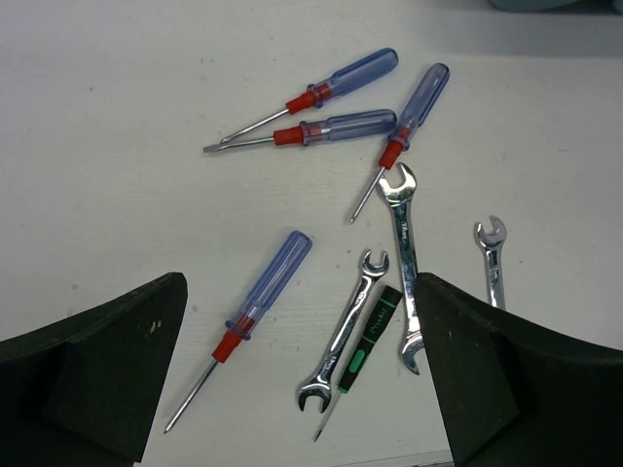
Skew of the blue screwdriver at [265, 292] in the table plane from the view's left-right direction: 54°
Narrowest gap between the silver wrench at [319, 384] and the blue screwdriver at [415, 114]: 27 mm
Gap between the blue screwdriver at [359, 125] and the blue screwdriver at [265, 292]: 67 mm
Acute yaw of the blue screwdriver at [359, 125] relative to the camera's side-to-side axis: 12°
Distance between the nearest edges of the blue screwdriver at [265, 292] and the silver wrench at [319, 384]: 45 mm
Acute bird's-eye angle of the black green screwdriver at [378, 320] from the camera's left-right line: 62°
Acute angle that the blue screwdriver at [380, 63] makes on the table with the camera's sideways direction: 30°
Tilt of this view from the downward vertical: 9°
